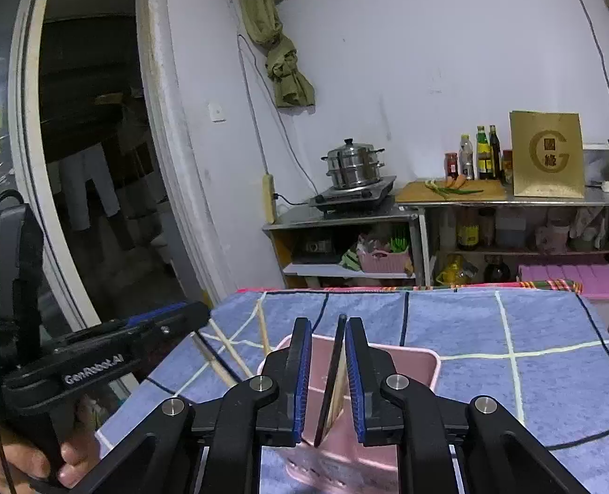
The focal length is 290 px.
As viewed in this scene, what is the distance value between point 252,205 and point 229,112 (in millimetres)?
467

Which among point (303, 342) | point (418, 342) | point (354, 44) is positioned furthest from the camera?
point (354, 44)

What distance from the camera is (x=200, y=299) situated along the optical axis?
1.939 metres

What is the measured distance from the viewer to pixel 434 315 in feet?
1.405

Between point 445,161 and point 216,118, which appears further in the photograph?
point 445,161

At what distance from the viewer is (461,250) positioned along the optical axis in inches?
50.36

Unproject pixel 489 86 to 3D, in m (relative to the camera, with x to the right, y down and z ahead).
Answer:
(0.868, -0.785, 1.014)

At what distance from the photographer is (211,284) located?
1.292m

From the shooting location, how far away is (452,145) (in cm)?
124.2

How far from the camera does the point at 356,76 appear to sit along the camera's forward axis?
134.8 cm

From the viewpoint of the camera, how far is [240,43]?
1.209 m

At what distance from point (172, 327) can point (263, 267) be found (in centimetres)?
127.2

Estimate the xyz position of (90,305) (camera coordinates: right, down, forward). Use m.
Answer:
(-0.757, 0.196, 0.794)

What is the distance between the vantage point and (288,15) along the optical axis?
1337 mm

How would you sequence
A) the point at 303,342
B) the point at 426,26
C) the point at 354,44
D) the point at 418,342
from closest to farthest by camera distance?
the point at 303,342 < the point at 418,342 < the point at 426,26 < the point at 354,44

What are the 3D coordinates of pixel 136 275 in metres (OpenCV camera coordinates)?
(-2.068, 0.326, 3.093)

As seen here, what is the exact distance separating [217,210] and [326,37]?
1146mm

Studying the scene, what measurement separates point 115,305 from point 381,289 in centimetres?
314.1

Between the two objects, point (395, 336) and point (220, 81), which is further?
point (220, 81)

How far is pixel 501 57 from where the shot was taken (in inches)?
35.78

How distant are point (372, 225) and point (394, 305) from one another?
2.662 ft

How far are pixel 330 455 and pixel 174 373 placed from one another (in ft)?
1.300
